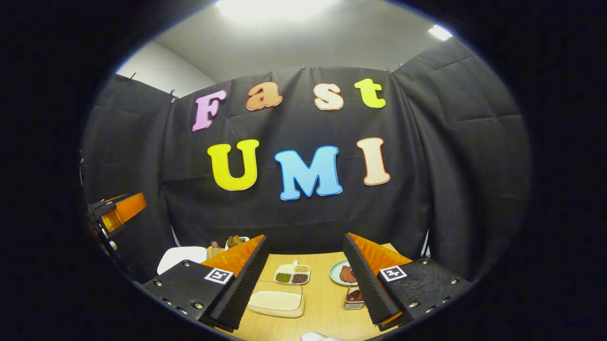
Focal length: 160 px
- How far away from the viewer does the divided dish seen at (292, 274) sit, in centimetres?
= 53.7
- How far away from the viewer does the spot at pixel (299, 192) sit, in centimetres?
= 82.3
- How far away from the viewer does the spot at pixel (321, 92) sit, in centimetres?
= 85.0
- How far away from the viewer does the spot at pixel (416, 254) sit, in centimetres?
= 67.6
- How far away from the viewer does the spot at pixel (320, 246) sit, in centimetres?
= 81.8
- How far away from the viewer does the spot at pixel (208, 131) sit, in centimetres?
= 80.2
